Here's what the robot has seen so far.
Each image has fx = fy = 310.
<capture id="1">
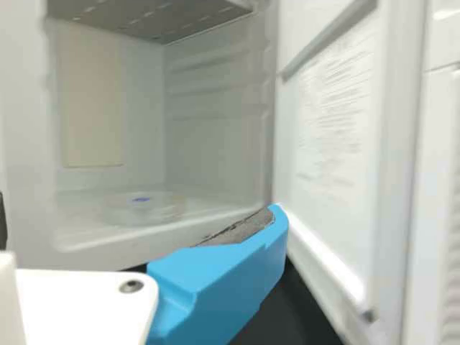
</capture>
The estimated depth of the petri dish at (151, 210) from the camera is 35.9 cm.
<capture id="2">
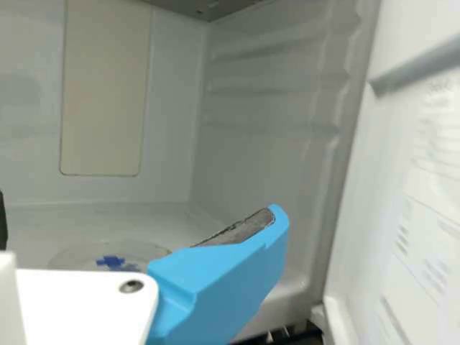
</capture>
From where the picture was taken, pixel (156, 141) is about 46.3 cm away.
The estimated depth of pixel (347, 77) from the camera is 25.9 cm.
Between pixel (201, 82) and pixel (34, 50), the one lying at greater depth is pixel (201, 82).
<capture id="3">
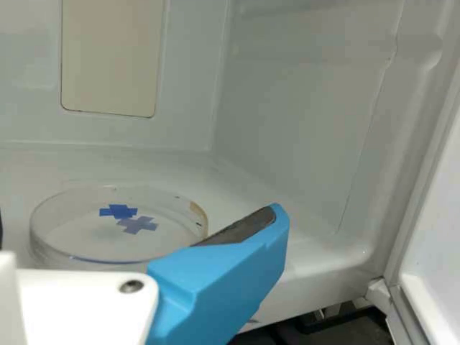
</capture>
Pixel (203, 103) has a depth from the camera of 41.5 cm.
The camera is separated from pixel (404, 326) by 18.2 cm.
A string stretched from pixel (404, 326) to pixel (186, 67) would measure 33.8 cm.
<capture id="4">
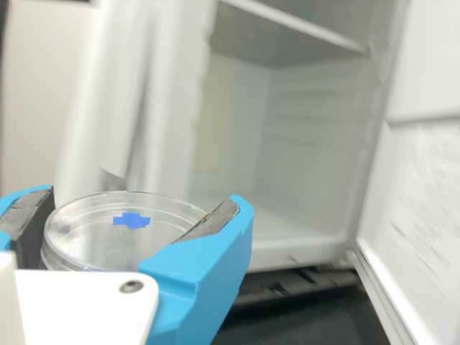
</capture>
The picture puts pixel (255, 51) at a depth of 55.8 cm.
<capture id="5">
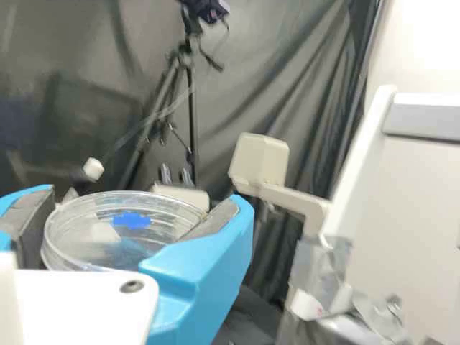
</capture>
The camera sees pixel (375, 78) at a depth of 120.4 cm.
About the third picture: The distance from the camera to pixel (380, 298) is 21.7 cm.
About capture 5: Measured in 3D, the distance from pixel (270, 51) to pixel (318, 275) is 89.1 cm.
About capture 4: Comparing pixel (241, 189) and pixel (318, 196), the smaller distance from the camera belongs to pixel (318, 196).
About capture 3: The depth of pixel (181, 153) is 41.4 cm.
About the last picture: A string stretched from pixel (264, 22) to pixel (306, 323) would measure 95.2 cm.
